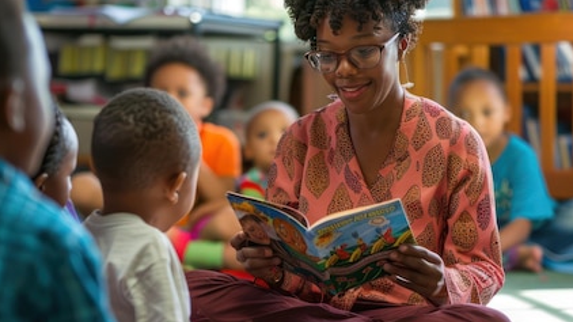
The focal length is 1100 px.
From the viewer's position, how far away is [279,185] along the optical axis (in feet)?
6.69

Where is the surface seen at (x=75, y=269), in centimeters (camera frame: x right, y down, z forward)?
(-17, 9, 91)

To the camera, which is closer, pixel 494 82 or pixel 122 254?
pixel 122 254

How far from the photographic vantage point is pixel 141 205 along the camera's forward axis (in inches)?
59.1

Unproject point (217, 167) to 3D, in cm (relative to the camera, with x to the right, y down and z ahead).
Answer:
(-21, 2, 336)

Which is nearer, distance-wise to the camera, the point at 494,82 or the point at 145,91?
the point at 145,91

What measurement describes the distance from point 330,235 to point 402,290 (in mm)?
369

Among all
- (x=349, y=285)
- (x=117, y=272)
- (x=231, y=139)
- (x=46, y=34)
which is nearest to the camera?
(x=117, y=272)

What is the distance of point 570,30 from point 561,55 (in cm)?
39

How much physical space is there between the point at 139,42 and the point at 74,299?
3725 mm

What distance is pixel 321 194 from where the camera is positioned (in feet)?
6.53

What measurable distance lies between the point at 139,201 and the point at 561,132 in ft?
9.40

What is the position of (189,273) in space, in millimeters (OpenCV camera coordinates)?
(-184, 214, 2093)

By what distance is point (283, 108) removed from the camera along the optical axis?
365 centimetres

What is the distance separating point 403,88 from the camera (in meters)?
2.08

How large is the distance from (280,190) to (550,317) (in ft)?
2.84

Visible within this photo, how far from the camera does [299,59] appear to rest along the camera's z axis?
4791 mm

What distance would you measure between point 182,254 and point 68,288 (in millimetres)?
2096

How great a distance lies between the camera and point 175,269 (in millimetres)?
1446

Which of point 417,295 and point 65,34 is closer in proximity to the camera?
point 417,295

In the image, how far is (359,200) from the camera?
6.38 feet

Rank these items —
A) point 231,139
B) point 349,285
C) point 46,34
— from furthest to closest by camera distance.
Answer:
point 46,34 > point 231,139 > point 349,285

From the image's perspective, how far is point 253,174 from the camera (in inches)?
134
